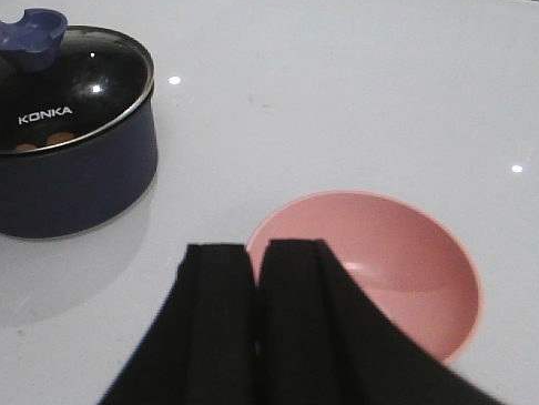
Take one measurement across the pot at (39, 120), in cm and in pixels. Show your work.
Real size ≈ 17.1 cm
Edges: (11, 235), (58, 12)
Size in the image = √((58 - 11)² + (235 - 12)²) = 228 px
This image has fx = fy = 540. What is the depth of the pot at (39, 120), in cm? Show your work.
Distance = focal length · real size / size in the image = 540 · 17.1 / 228 = 40.5 cm
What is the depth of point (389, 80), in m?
0.596
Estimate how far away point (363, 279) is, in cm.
37.2
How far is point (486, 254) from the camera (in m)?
0.401
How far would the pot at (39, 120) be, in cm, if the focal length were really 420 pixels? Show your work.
Distance = focal length · real size / size in the image = 420 · 17.1 / 228 = 31.5 cm
